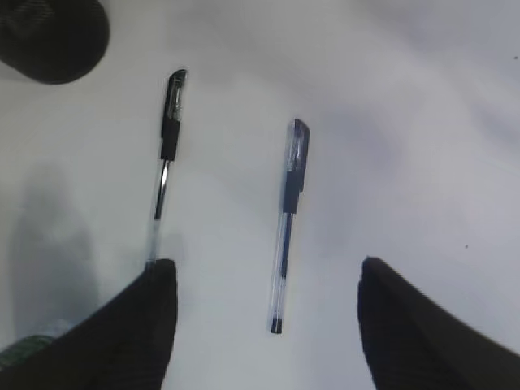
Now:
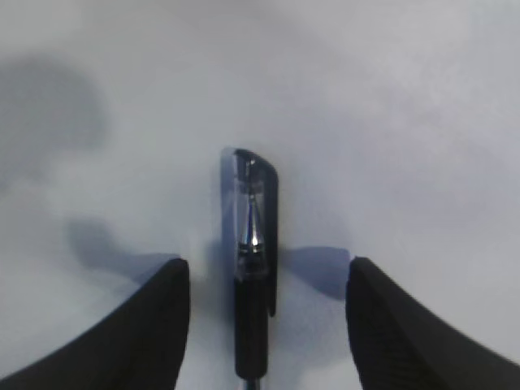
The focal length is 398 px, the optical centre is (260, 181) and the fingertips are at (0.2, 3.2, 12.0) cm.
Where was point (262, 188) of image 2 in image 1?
[302, 136]
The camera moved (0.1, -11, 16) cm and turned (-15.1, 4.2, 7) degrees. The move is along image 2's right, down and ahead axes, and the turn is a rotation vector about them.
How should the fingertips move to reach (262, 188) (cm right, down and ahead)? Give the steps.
Match in image 1: (302, 136)
Lens distortion: small
Corrected for the turn = (302, 136) rotated by (15.1, -4.2, -7) degrees = (262, 21)
Parallax in y = 21 - 188 = -167 px
Pixels from centre = 21 - 181 = -160 px
Depth = (focal length * move down - pixels from centre * move ahead) / parallax = (398 * (-11) - (-160) * 16) / (-167) = (-4378 - (-2560)) / (-167) = -1818 / (-167) = 10.9 cm
Right of the camera = (x - centre x) * depth / focal length = (262 - 260) * 10.9 / 398 = 0.1 cm
Down from the camera = (y - centre y) * depth / focal length = (188 - 181) * 10.9 / 398 = 0.2 cm
From the fingertips = (right, down, depth) - fingertips = (0.1, 0.2, 10.9) - (0.2, 3.2, 12.0) = (-0.1, -3.0, -1.1) cm
Would the fingertips close on that exact spot? no
